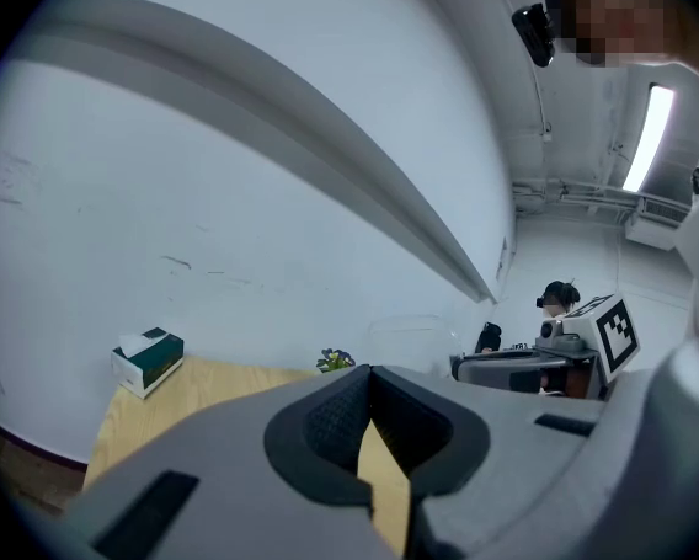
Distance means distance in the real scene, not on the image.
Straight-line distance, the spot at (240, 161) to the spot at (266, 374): 60.0 centimetres.
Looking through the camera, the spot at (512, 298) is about 227.9 centimetres away.
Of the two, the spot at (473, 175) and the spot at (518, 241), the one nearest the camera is the spot at (473, 175).
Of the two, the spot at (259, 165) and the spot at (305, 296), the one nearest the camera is the spot at (259, 165).
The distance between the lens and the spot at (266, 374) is 50.4 centimetres.
